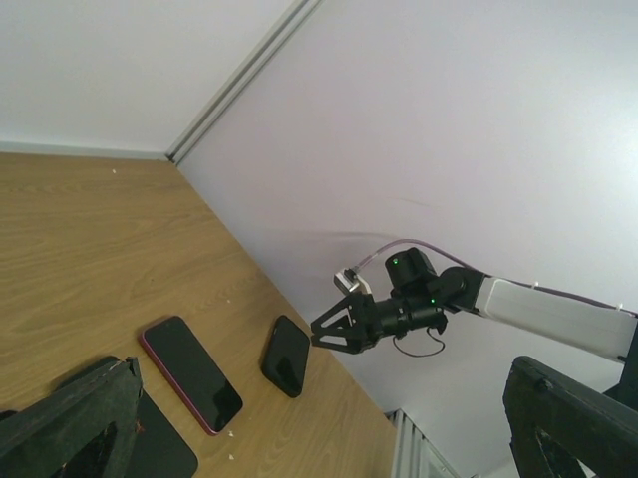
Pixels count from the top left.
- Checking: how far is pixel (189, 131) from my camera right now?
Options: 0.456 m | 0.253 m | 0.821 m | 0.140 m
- 0.821 m
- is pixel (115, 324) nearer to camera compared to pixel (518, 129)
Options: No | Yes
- Yes
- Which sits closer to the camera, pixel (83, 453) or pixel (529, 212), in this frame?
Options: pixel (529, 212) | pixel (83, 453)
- pixel (83, 453)
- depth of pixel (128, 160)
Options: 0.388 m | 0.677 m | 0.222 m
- 0.677 m
